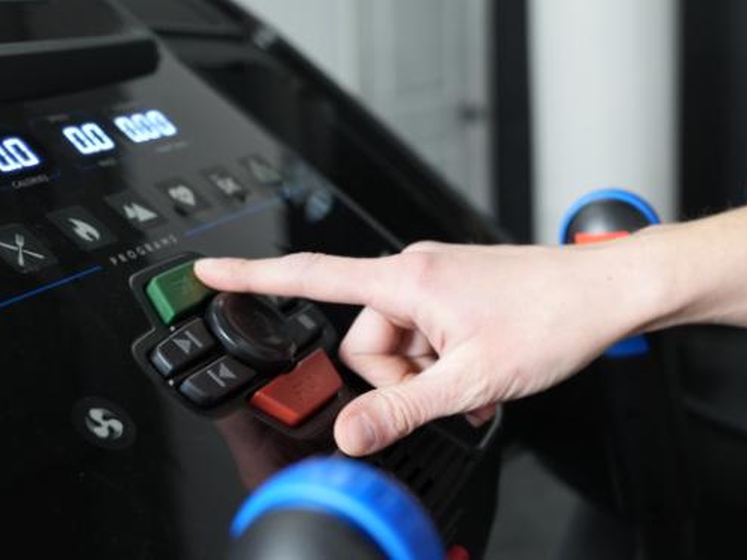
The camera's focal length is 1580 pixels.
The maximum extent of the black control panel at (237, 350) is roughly 95 millimeters.
